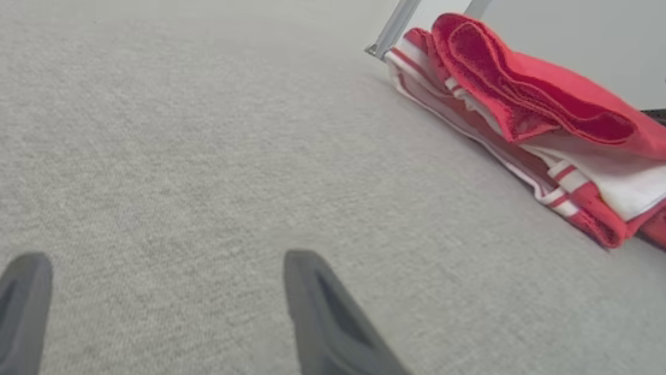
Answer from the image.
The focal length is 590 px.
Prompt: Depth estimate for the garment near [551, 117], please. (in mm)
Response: Approx. 347 mm

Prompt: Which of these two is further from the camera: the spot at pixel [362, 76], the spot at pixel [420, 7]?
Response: The spot at pixel [420, 7]

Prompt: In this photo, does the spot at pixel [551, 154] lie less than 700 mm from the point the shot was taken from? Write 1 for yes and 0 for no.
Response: 1

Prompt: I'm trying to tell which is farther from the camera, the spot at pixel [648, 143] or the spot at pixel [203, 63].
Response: The spot at pixel [648, 143]

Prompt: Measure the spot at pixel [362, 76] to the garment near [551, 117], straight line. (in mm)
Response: Approx. 114 mm

